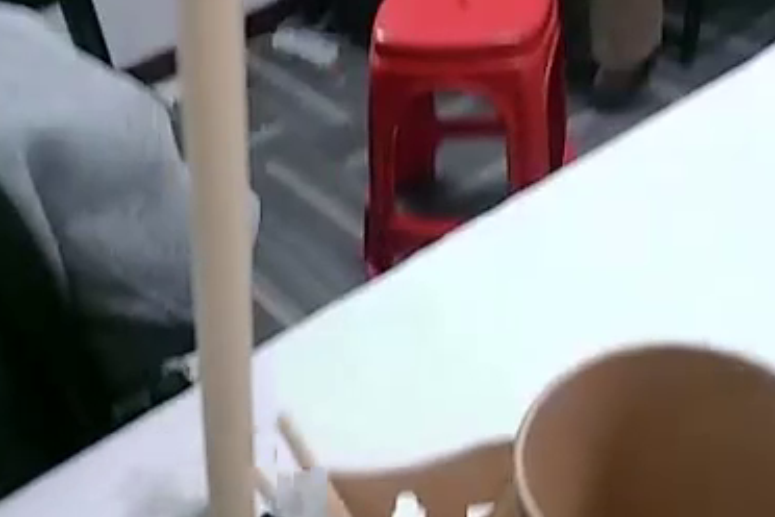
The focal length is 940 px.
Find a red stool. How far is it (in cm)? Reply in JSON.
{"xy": [465, 28], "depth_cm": 133.0}
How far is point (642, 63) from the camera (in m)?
1.75
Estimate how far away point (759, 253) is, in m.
0.53
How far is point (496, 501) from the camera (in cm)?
30.1
